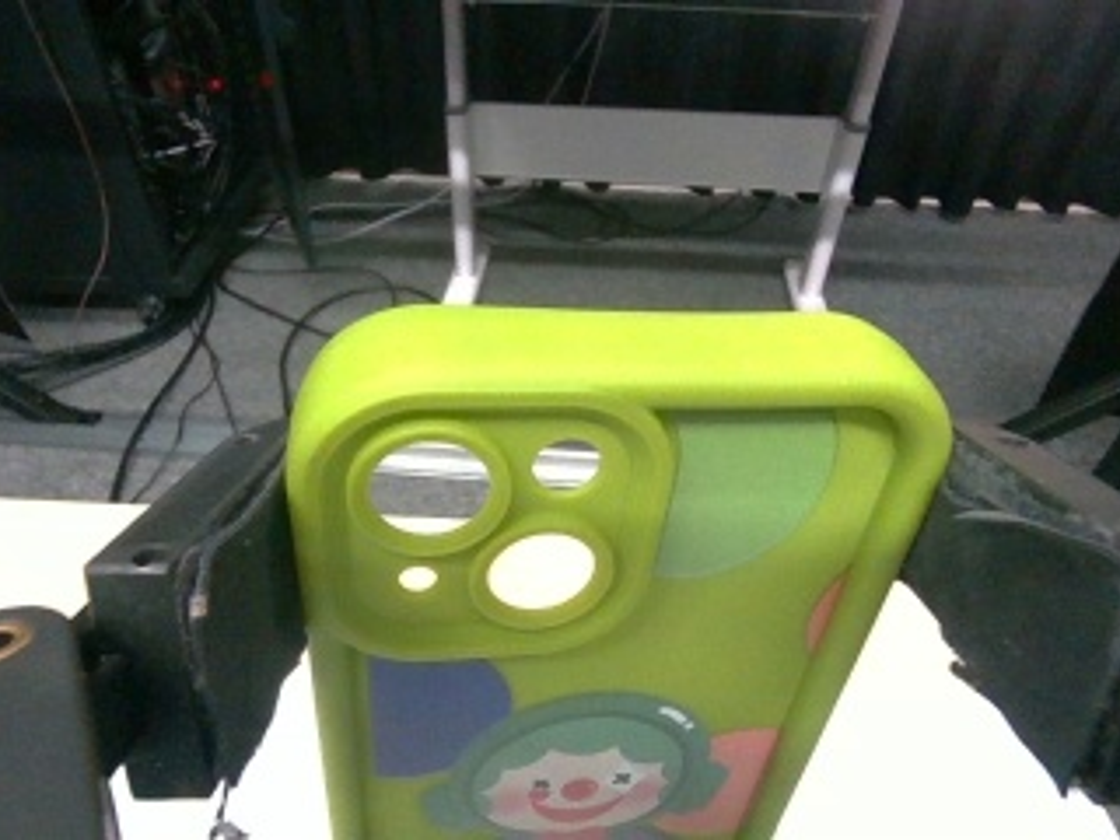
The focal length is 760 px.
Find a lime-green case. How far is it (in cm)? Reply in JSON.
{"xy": [582, 652], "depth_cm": 9.2}
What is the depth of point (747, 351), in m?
0.078
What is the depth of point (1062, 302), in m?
1.696
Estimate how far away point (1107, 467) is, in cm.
120.8
